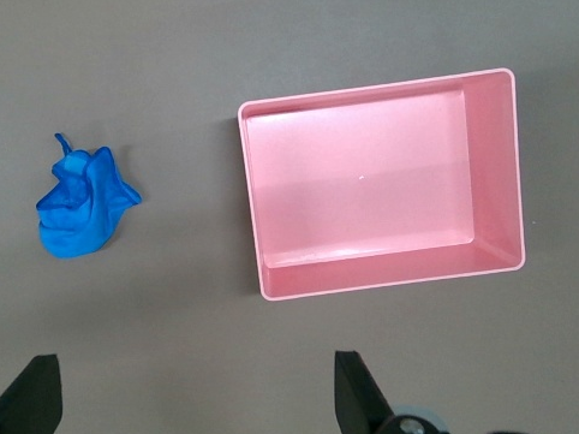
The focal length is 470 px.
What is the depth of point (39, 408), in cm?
13.2
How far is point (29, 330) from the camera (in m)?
0.682
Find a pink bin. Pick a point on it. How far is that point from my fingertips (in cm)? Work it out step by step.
Where the fingertips would meet: pixel (198, 361), depth ≈ 16.4 cm
Pink bin: pixel (382, 184), depth ≈ 64.1 cm
Forward = object depth − fingertip depth = 64.1 − 16.4 = 47.7 cm
Right of the fingertips ≈ 22.3 cm
Down from the fingertips ≈ -7.0 cm
Distance = √(forward² + right² + down²) = √(47.7² + 22.3² + (-7.0)²) = 53.1 cm
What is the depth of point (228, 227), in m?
0.655
